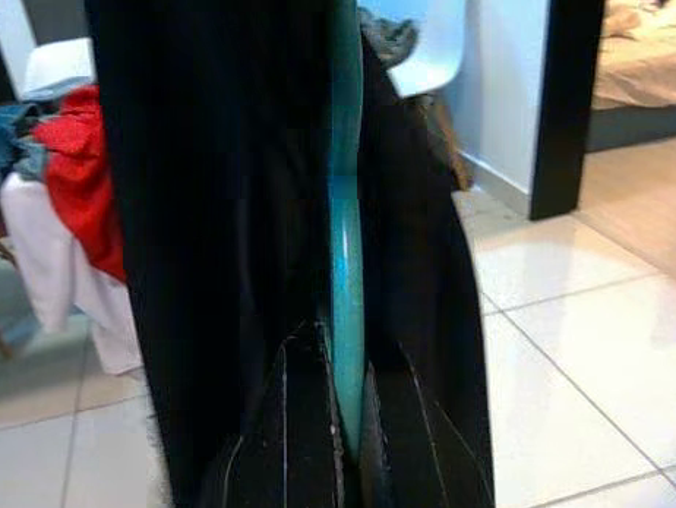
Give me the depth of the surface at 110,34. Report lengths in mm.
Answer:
Maybe 110 mm.
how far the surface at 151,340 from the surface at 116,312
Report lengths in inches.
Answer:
The distance is about 27.8 in.
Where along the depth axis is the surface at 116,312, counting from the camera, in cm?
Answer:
77.8 cm from the camera.
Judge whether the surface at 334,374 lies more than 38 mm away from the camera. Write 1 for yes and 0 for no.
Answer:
1
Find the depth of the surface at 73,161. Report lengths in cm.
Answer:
About 71.4 cm from the camera.
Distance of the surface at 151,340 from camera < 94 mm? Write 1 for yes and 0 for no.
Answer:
0
